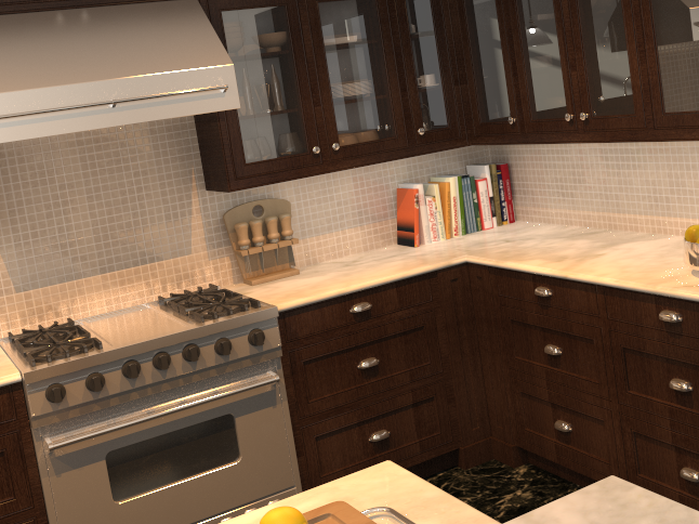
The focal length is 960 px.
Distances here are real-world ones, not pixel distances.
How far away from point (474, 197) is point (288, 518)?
311 cm

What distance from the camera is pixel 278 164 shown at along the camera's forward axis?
13.2 feet

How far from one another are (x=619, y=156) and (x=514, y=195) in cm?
82

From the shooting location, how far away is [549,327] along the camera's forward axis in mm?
3694

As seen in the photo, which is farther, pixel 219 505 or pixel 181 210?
pixel 181 210

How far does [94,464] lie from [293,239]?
1.28 meters

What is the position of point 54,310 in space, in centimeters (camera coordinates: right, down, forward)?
(-118, 19, 397)

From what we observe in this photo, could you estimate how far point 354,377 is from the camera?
3934 mm

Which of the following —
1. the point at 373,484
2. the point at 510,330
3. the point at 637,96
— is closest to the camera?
the point at 373,484

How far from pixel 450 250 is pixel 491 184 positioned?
1.91 feet

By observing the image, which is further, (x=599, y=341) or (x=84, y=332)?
(x=84, y=332)

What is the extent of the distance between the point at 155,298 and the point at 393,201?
121cm

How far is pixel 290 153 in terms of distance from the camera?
404cm

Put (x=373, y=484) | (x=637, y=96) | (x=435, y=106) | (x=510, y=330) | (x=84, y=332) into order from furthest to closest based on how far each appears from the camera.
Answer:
(x=435, y=106) → (x=510, y=330) → (x=84, y=332) → (x=637, y=96) → (x=373, y=484)

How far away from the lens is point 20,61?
3.35 metres

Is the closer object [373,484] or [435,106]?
[373,484]

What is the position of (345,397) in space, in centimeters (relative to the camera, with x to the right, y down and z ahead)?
(-1, 54, 391)

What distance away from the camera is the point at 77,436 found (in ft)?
11.2

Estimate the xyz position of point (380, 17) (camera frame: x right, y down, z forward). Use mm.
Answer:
(134, -1079, 4157)

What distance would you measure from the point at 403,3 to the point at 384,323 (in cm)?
143

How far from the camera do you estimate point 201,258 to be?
4.22 metres

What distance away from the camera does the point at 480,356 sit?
4179 millimetres

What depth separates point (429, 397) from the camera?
4.09m
